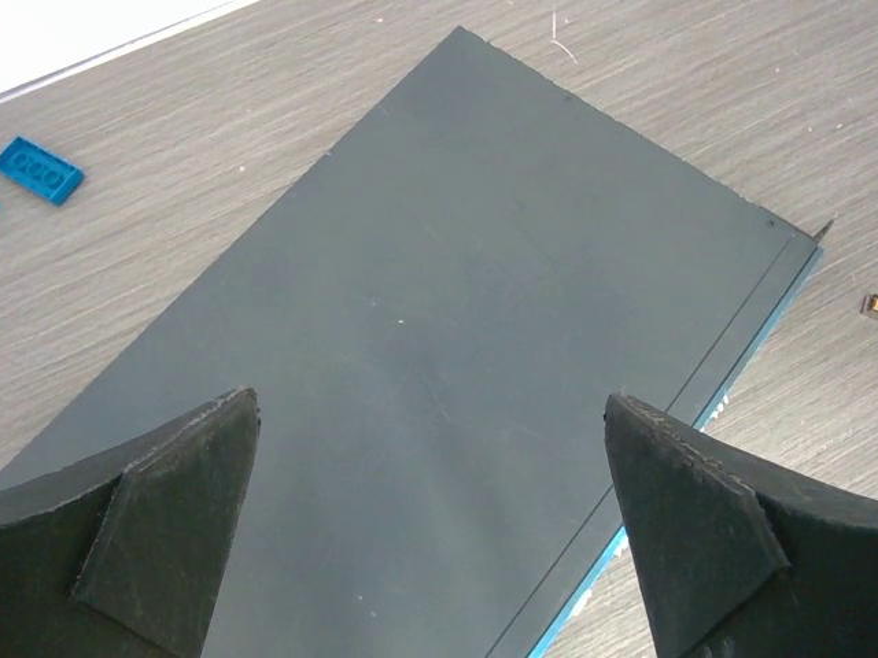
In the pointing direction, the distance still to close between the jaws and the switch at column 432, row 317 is 15.2 cm.
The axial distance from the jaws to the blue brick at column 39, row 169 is 29.8 cm.
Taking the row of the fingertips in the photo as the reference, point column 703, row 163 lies above it.
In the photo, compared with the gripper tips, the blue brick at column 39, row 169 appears higher.
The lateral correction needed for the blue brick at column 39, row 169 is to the left.
